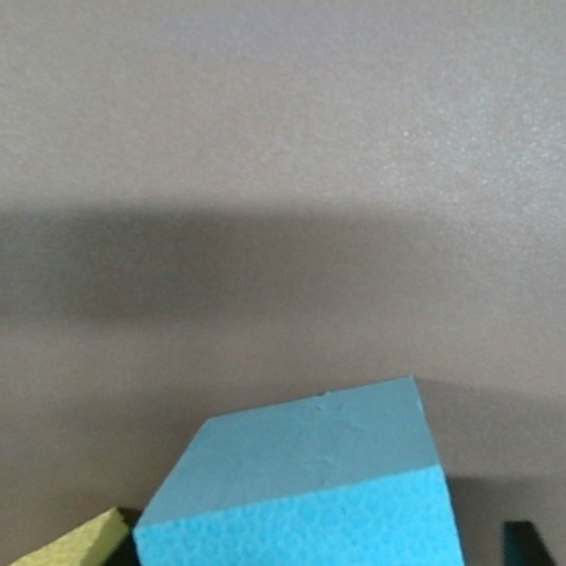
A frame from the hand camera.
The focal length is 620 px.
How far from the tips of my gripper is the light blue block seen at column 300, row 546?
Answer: 2.3 in.
